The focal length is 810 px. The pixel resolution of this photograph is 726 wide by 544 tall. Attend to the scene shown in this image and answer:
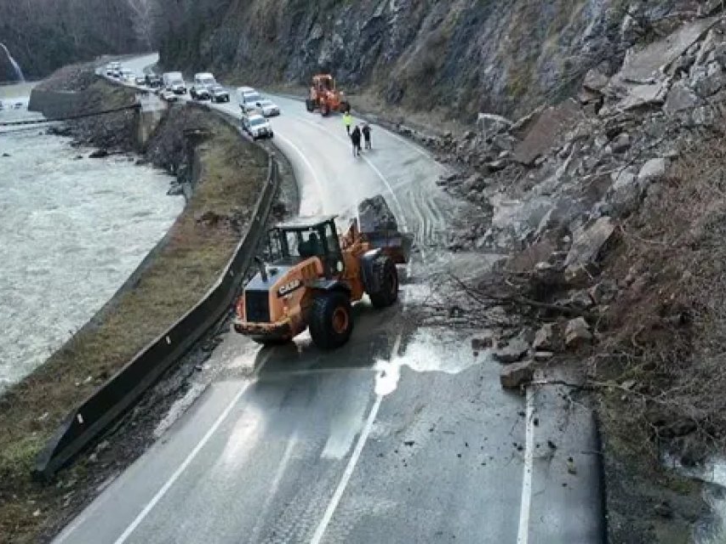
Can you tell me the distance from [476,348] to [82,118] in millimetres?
65211

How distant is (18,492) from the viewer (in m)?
12.1

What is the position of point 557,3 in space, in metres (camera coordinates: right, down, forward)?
(7.78, -10.73, 31.91)

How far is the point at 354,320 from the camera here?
53.3 ft

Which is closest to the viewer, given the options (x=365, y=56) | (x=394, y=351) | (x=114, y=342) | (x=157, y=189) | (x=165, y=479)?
(x=165, y=479)

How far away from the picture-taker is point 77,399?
14808 millimetres

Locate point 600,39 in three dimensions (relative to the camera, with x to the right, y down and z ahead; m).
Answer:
(7.85, -7.70, 26.33)

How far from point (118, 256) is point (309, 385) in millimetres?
17025

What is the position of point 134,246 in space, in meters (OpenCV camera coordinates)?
(-8.30, -0.94, 30.06)

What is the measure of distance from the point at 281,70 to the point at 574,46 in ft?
137

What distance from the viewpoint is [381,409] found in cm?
1243

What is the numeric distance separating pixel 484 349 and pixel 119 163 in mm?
42322

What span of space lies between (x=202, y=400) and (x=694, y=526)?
846 cm

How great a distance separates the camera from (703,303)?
417 inches

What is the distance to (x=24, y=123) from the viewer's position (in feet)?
223

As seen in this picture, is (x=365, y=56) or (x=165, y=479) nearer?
(x=165, y=479)

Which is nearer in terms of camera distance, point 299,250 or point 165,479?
point 165,479

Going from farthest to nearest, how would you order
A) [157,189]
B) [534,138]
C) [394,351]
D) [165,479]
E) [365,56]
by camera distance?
[365,56] > [157,189] > [534,138] > [394,351] > [165,479]

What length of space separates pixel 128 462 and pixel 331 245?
5.44m

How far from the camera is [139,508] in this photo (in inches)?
432

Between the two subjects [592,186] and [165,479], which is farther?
[592,186]

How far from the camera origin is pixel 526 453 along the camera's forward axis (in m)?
10.4

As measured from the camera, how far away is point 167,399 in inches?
573
